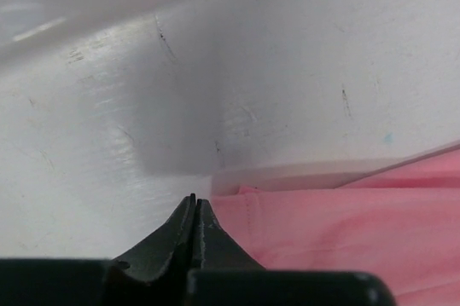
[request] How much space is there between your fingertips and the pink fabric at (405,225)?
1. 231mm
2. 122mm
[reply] 2
